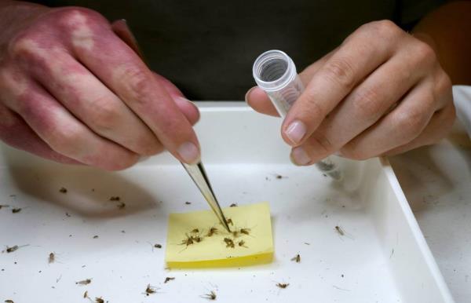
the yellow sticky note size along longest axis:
5.1 cm.
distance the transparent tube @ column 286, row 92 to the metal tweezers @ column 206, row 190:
6.9 cm.
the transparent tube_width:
1.5 cm.
